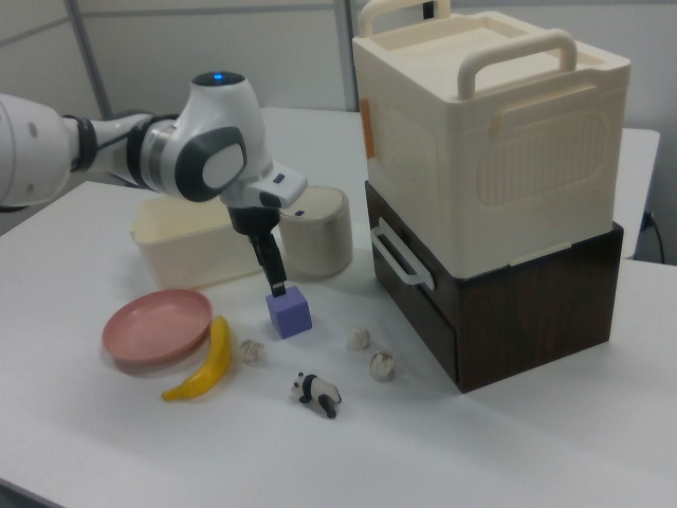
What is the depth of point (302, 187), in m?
0.902
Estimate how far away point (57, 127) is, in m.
0.619
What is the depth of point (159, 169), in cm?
78.8
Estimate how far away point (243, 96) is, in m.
0.822
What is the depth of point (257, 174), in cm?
88.1
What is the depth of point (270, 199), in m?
0.885
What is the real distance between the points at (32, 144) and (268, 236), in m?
0.410
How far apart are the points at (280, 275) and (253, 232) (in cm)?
7.7
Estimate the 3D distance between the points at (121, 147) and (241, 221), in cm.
19.9
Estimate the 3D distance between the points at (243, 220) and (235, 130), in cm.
15.5
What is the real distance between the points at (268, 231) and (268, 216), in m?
0.024
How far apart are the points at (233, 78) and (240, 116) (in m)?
0.049
